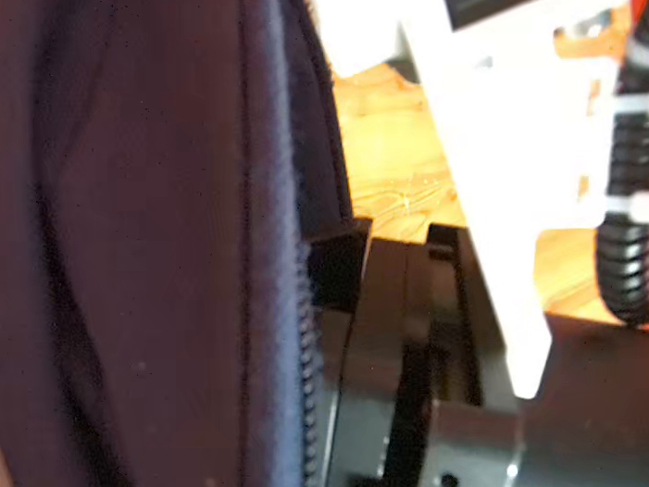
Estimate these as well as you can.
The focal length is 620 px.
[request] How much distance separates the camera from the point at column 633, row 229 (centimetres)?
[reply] 12.7cm
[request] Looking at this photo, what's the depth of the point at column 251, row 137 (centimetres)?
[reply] 7.7cm
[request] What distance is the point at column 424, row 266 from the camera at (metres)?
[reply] 0.140m
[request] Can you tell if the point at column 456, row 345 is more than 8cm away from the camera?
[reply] Yes
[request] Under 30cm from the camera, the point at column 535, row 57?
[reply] Yes
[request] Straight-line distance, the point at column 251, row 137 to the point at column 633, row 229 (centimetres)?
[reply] 8.3cm
